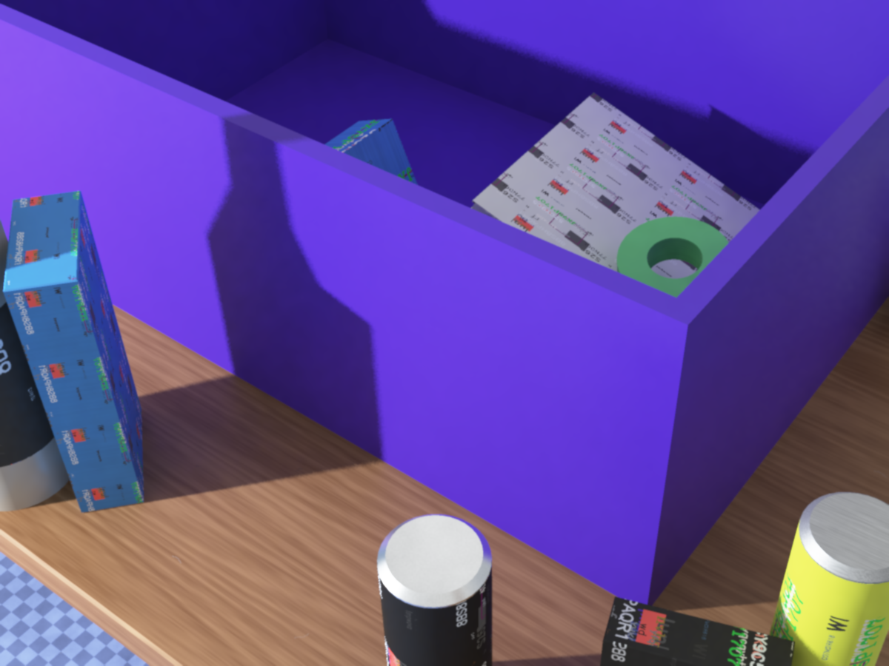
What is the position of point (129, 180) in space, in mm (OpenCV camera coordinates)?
(-203, -98, 786)

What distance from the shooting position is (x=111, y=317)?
0.746 metres

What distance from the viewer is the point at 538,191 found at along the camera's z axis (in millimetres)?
763

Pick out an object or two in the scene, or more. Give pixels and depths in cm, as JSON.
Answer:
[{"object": "box", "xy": [75, 348], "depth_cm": 67.0}]

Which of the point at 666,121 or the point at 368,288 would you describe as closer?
the point at 368,288

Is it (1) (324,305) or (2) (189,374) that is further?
(2) (189,374)

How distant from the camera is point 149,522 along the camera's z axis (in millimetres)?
751

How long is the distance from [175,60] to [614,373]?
1.958 ft

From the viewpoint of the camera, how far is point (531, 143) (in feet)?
3.420

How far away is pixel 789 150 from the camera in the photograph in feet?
3.039

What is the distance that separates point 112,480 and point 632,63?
0.519 m

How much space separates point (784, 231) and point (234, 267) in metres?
0.339

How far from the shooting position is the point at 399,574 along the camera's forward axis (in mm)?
553

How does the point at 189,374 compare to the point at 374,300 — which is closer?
the point at 374,300

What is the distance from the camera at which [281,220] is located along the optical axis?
701 millimetres

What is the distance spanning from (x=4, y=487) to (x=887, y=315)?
60.9 cm

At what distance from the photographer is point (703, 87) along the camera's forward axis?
0.943 metres

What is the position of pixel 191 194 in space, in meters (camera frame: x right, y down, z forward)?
(-0.155, -0.085, 0.747)
